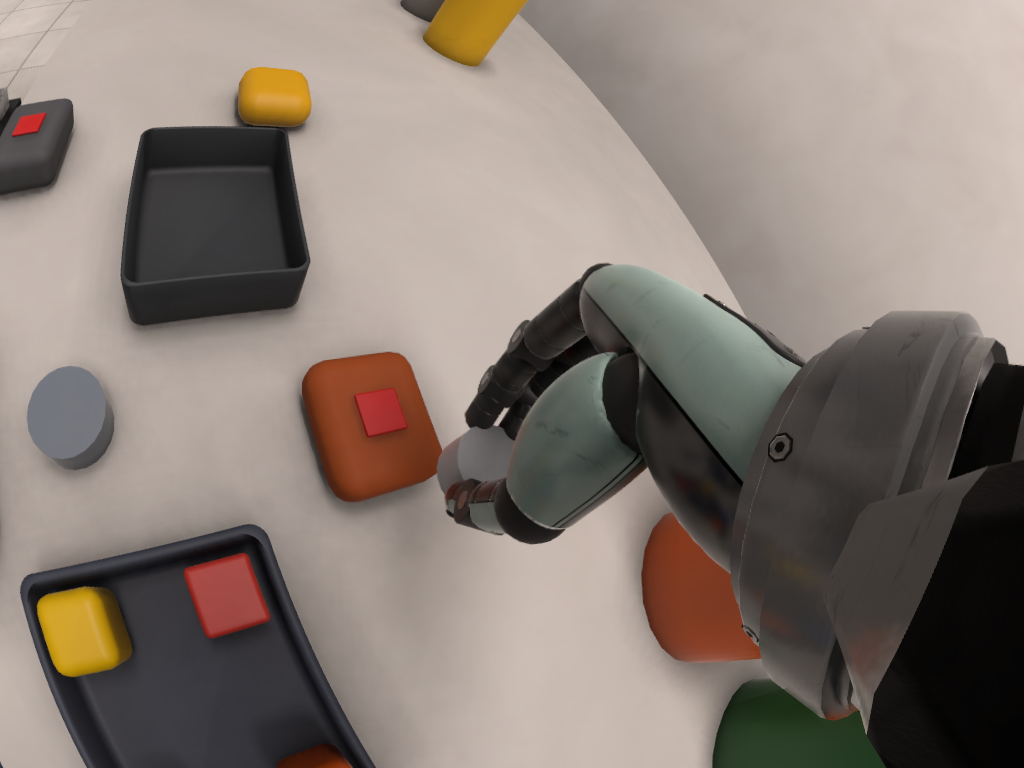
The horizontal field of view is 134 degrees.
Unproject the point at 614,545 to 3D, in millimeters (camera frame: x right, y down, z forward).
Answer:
(86, 136, 345)

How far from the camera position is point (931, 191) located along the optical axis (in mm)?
773

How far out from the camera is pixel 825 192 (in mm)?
1040

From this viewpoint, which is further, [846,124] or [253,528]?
[846,124]

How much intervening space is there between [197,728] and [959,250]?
5.465 feet

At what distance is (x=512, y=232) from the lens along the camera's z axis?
0.453 metres

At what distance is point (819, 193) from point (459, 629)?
1.494 meters

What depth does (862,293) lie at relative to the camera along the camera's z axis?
40.17 inches

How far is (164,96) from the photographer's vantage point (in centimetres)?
26.2

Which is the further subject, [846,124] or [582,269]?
[846,124]

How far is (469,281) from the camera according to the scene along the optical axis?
0.382 metres

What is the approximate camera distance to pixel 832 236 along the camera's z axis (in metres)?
1.058

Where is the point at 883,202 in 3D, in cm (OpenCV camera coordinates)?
(111.5, -54.5, 90.4)

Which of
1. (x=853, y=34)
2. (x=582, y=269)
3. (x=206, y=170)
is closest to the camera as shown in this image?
(x=206, y=170)

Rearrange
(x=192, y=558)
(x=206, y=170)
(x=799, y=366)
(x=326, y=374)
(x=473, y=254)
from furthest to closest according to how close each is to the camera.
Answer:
(x=473, y=254), (x=206, y=170), (x=326, y=374), (x=192, y=558), (x=799, y=366)

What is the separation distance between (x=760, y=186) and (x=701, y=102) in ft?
1.309

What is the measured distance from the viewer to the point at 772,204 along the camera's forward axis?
118.5 centimetres

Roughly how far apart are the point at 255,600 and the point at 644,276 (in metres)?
0.202

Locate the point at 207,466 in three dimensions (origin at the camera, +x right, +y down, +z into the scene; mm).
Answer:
(-170, 46, 201)

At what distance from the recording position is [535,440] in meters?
0.100

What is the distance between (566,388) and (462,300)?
0.938 ft

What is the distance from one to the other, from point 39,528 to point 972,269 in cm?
172.5

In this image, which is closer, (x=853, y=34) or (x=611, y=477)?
(x=611, y=477)
